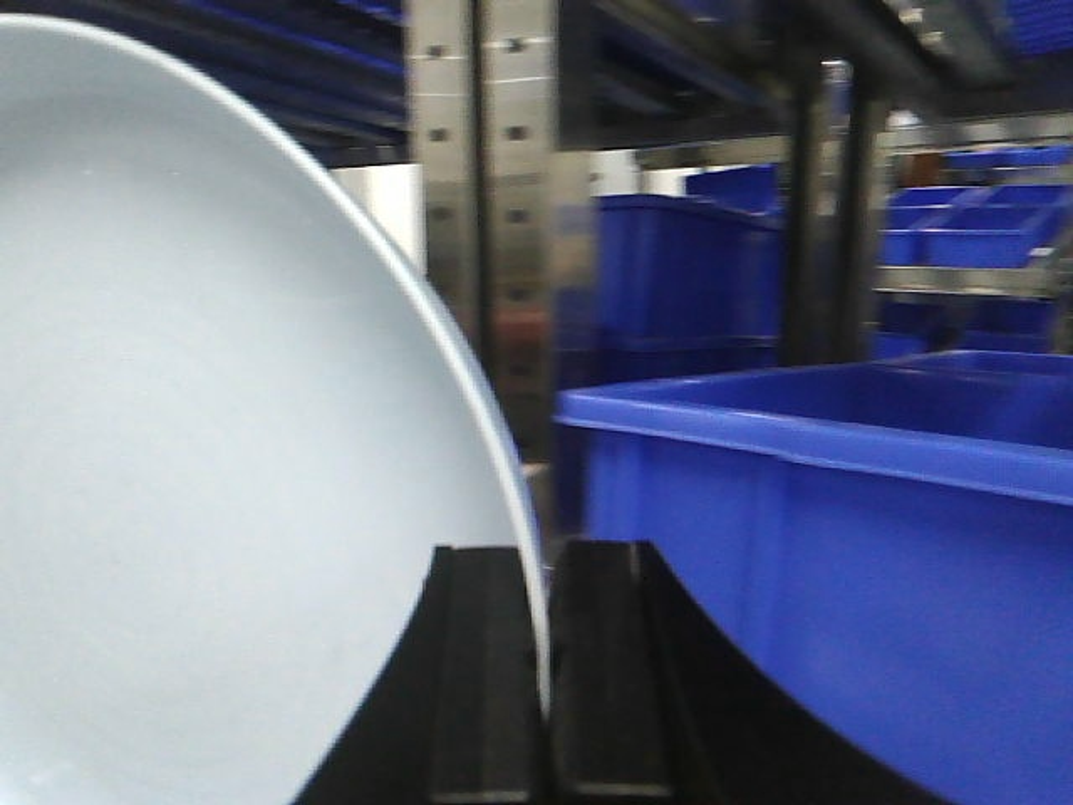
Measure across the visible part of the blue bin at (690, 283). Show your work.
Actual size ≈ 16.3 cm
Opposite edges: (690, 200), (690, 337)
Apparent size = 337 - 200 = 137 px
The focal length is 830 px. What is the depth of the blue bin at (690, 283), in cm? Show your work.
Depth = focal length * actual size / apparent size = 830 * 16.3 / 137 = 98.8 cm
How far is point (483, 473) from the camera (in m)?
0.126
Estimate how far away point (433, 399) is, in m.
0.128
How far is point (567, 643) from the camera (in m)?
0.091
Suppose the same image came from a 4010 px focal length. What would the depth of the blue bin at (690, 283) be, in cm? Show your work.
Depth = focal length * actual size / apparent size = 4010 * 16.3 / 137 = 477.1 cm
